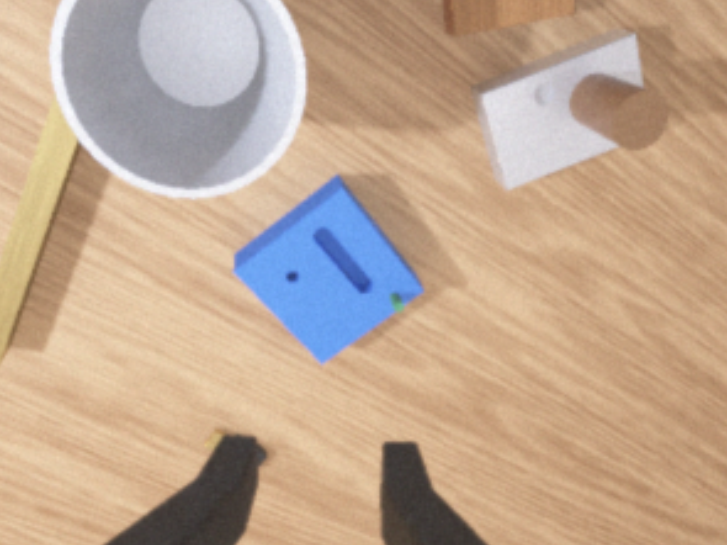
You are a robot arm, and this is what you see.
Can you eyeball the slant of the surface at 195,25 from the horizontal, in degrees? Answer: 0°.
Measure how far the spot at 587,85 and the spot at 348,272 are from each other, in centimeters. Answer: 14 cm.
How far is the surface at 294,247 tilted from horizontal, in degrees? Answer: 1°.
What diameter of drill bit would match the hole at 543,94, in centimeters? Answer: 1 cm.
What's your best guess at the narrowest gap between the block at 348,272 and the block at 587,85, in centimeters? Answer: 6 cm.
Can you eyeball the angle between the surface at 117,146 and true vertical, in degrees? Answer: 9°.
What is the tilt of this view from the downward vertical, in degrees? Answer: 25°.
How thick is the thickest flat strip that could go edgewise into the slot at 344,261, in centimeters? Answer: 1 cm.
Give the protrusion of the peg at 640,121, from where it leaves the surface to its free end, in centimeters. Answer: 4 cm.
